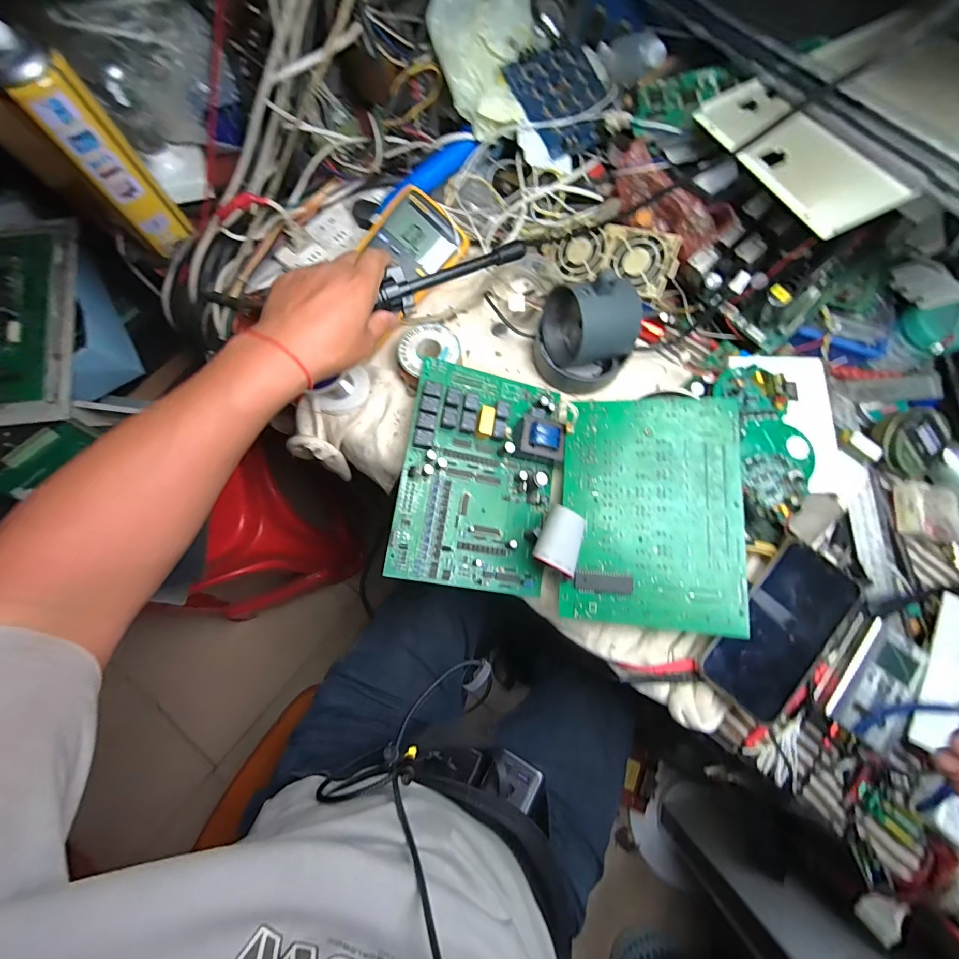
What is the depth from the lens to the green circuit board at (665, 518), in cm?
39.9
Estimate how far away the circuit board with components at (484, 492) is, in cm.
41.8
